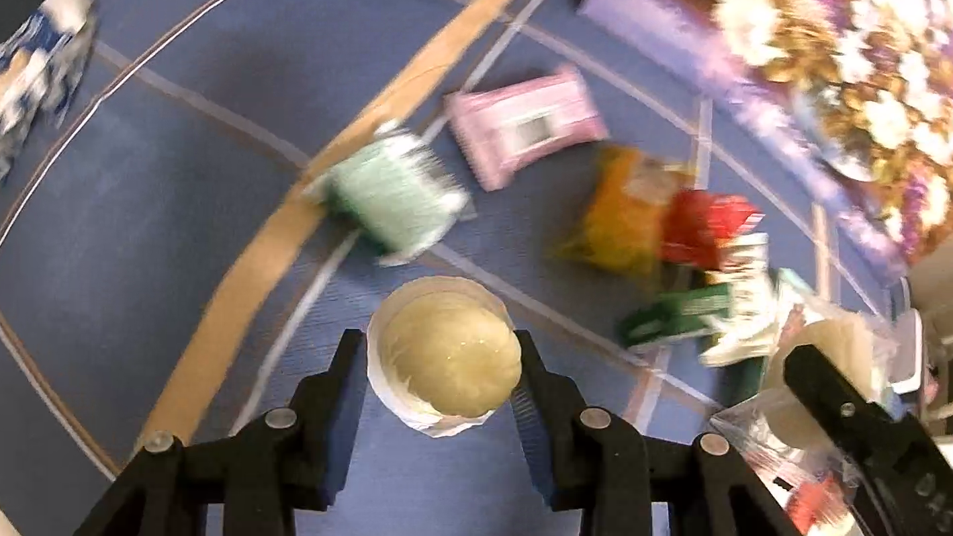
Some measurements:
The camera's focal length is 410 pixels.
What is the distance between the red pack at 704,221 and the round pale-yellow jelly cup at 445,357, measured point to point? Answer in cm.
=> 20.0 centimeters
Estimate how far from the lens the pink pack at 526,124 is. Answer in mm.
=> 226 millimeters
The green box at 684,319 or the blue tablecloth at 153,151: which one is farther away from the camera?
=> the blue tablecloth
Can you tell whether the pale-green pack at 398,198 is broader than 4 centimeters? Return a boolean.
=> true
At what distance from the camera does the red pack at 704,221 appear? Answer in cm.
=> 20.5 centimeters
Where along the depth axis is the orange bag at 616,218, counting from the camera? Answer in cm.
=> 20.3 centimeters
